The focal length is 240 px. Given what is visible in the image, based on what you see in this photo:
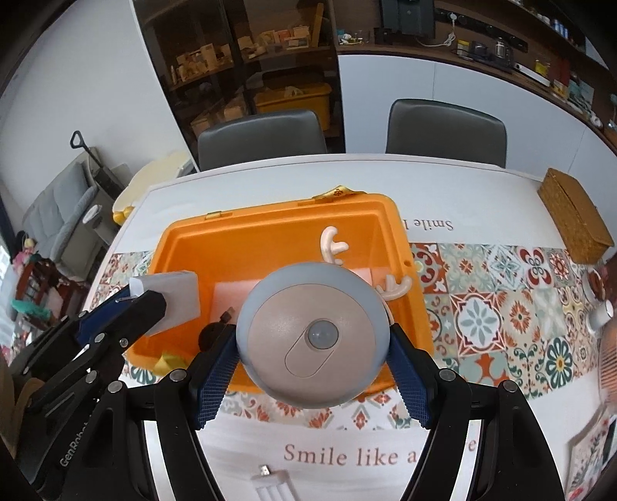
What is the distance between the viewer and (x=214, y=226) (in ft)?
0.910

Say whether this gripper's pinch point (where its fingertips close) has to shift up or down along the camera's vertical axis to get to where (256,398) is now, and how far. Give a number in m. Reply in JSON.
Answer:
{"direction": "down", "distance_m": 0.144}

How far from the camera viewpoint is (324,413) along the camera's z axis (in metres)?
0.262

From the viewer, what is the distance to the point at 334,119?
3.384 feet

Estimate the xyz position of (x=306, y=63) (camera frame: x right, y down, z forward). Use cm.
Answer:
(-3.7, -124.9, 107.8)

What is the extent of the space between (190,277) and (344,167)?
0.483 meters

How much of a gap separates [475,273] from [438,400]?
1.185 feet

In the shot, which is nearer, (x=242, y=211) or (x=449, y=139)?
(x=242, y=211)

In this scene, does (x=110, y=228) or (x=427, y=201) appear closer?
(x=427, y=201)

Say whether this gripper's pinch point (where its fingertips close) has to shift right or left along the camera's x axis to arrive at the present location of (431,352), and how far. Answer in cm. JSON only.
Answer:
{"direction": "right", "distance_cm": 8.9}

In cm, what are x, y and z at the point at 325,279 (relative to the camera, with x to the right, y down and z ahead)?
(0.6, 0.6, 9.9)

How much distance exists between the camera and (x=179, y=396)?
0.062 metres

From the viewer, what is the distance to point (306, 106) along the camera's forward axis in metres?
0.946

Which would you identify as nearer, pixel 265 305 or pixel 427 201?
pixel 265 305

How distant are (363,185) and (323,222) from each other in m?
0.268

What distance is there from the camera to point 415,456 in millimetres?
208

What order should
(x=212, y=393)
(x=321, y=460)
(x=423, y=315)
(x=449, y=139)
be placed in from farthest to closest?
(x=449, y=139) → (x=321, y=460) → (x=423, y=315) → (x=212, y=393)

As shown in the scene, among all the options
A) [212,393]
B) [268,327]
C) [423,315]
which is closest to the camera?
[212,393]

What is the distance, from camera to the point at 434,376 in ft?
0.235

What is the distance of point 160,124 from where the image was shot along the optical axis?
119.7 cm

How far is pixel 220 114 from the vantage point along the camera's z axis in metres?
1.037

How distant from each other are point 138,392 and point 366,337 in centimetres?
9.6

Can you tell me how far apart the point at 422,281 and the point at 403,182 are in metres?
0.251

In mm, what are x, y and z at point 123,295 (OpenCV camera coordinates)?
(-123, 19, 119)

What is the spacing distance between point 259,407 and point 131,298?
23.6 centimetres

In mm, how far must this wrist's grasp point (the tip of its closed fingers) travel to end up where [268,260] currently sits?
214

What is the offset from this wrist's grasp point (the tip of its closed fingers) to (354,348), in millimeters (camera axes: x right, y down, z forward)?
(16, -2, -36)
